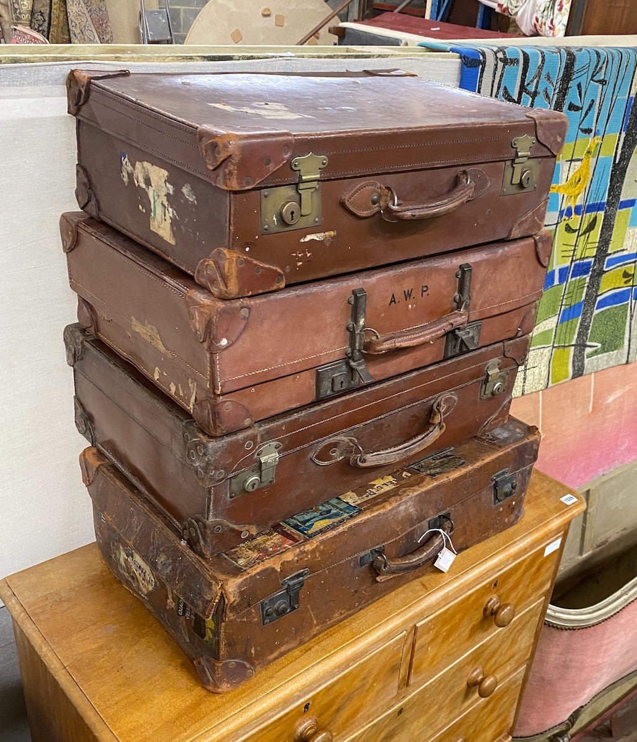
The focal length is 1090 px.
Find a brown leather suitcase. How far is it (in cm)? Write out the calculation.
Pixel: (304, 171)
Opposite edges: (79, 167), (549, 174)
Span in pixels = sqrt((549 - 79)^2 + (174 - 167)^2) = 470 px
Physical span: about 57.0 cm
Depth = focal length * physical span / span in pixels = 1090 * 57.0 / 470 = 132.2 cm
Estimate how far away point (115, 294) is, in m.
1.41
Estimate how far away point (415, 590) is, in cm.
158.8
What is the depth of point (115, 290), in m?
1.41
